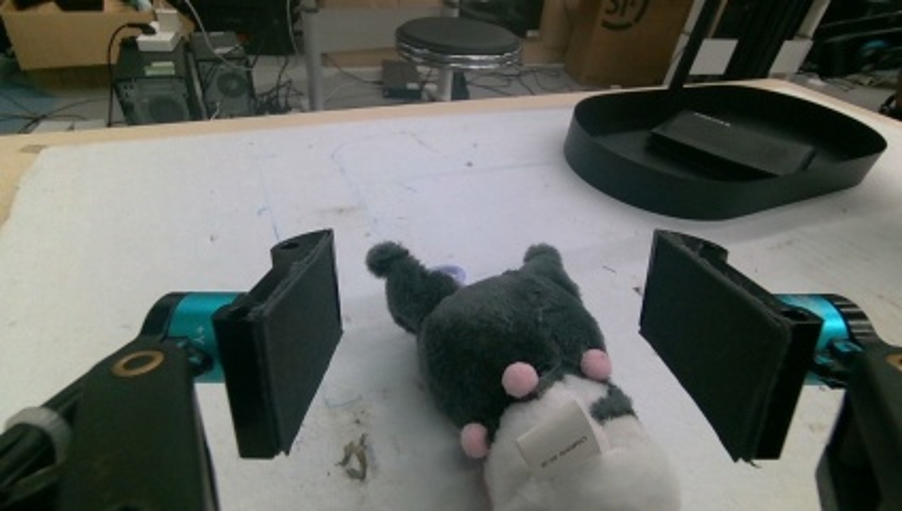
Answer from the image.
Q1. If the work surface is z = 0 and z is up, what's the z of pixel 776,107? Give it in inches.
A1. 0.7

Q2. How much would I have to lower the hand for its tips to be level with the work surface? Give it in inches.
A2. 3.3

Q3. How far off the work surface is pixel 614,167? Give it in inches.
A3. 0.9

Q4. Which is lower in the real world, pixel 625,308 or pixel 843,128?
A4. pixel 625,308

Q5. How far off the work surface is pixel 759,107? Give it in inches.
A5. 0.6

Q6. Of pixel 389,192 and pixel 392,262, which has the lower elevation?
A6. pixel 389,192

